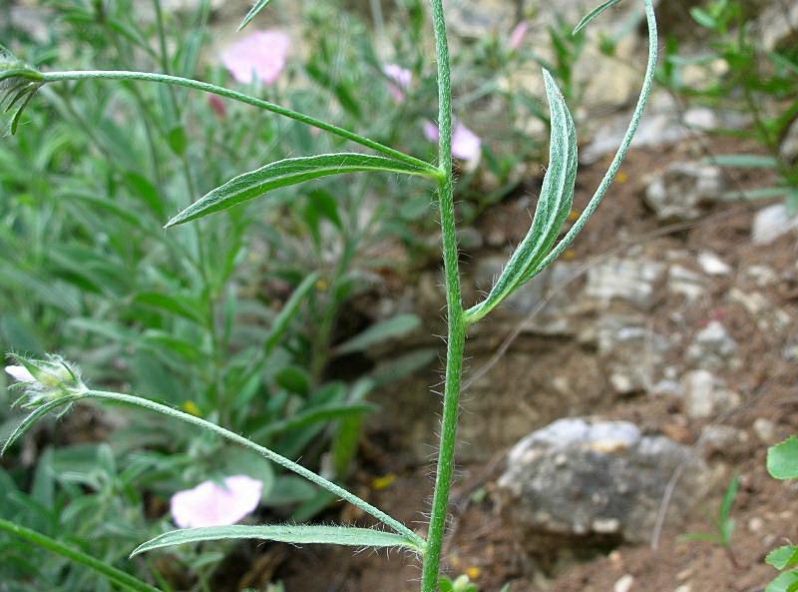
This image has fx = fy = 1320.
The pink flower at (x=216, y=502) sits 33.8 centimetres from the camera.
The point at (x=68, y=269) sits 42.7 centimetres from the camera.
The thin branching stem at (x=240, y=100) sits 22.1 centimetres from the camera.
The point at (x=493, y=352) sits 45.1 centimetres from the camera.
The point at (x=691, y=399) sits 38.5 centimetres from the camera.
